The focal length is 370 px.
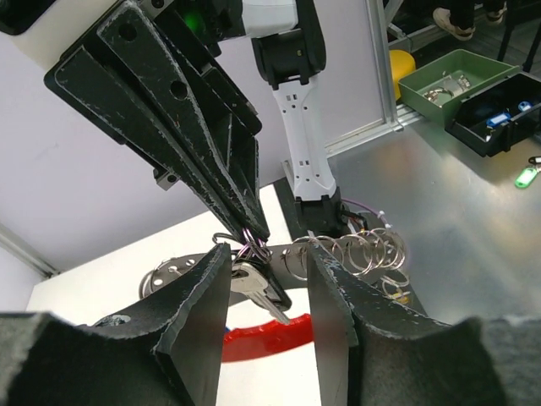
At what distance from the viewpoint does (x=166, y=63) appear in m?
0.171

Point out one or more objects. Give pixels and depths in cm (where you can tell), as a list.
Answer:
- keyring [352,249]
- steel bench [461,229]: 64.5 cm
- small metal keys [256,285]: 17.9 cm

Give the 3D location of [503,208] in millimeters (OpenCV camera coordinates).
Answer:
(415, 10, 644)

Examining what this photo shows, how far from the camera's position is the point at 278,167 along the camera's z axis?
3.120 ft

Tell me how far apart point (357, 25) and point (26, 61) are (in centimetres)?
64.3

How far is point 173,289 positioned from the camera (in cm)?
9.5

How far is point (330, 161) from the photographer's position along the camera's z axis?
885 millimetres

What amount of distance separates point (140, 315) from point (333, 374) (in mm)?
47

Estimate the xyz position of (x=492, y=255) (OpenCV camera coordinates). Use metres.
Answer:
(0.364, 0.085, 0.594)

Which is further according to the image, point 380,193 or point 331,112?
point 331,112

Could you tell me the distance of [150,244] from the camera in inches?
35.95

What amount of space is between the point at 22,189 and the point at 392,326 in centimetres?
98.3

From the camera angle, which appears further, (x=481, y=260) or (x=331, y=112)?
(x=331, y=112)

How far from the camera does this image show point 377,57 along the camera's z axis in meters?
0.793

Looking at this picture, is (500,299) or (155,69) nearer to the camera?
(155,69)

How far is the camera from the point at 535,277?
54.7 cm

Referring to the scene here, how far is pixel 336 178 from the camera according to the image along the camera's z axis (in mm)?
842

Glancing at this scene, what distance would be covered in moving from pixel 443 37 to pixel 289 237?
220.1 centimetres
